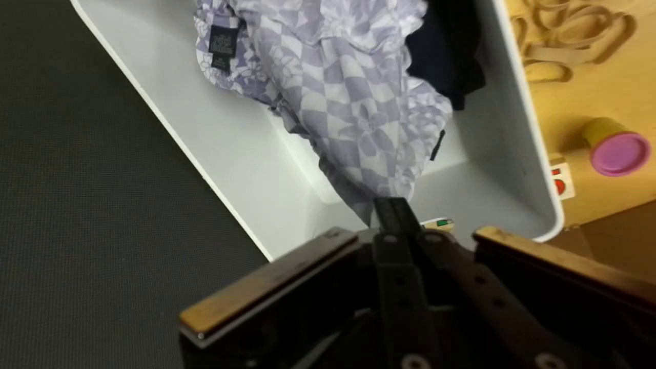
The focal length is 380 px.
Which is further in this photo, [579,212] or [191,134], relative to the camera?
[579,212]

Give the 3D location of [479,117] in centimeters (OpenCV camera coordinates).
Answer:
(17.3, -7.8, 43.2)

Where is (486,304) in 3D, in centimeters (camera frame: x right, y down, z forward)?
(3.8, 2.9, 9.0)

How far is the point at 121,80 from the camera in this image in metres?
0.410

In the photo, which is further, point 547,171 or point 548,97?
point 548,97

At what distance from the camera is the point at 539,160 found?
0.960ft

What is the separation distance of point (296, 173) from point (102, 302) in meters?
0.265

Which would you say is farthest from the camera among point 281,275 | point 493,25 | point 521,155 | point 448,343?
point 521,155

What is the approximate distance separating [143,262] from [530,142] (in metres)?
0.355

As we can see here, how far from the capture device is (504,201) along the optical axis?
1.250ft

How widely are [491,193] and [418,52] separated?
16.9 centimetres

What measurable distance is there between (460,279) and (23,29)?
44.8 centimetres

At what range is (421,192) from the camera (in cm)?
45.7

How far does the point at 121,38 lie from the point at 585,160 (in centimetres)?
50.3

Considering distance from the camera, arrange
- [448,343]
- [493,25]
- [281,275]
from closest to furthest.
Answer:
1. [448,343]
2. [281,275]
3. [493,25]

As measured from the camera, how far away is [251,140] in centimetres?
45.0

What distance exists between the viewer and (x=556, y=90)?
0.405 m

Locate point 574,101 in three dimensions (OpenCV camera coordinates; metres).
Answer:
(0.265, -0.091, 0.407)

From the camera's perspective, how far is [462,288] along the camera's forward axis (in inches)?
3.86

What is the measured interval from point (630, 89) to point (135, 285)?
527mm

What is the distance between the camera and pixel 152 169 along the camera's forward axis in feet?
1.304

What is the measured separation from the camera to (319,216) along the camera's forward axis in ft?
1.660

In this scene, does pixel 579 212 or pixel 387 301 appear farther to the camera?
pixel 579 212
